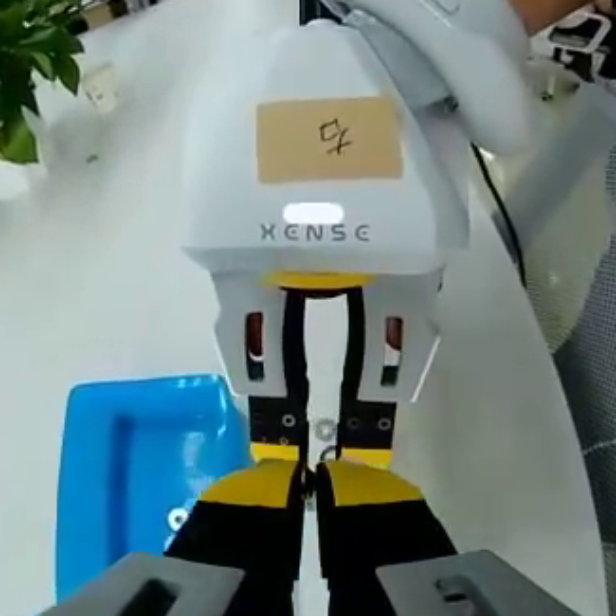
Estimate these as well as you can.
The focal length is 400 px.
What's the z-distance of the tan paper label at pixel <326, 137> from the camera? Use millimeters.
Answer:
66 mm.
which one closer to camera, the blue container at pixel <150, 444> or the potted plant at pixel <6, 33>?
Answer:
The blue container.
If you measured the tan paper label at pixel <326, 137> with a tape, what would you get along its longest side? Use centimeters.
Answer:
2.5 cm.
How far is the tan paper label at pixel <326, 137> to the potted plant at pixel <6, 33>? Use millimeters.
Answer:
537 mm.
